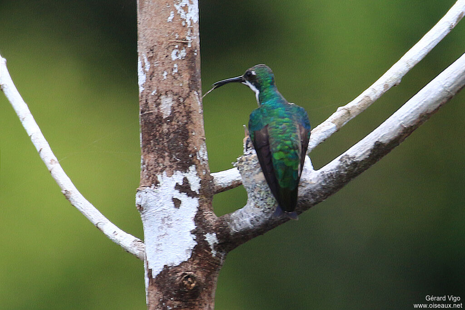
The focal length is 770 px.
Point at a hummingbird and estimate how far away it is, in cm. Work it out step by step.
Pixel: (276, 137)
Edges: (256, 64), (295, 218)
Span in the image = √((295 − 256)² + (218 − 64)²) = 159 px
Actual span ≈ 9.3 cm
Depth = focal length × actual span ÷ span in the image = 770 × 9.3 ÷ 159 = 45.0 cm
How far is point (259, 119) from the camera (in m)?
0.462
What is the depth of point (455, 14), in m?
0.481
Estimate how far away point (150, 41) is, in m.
0.465
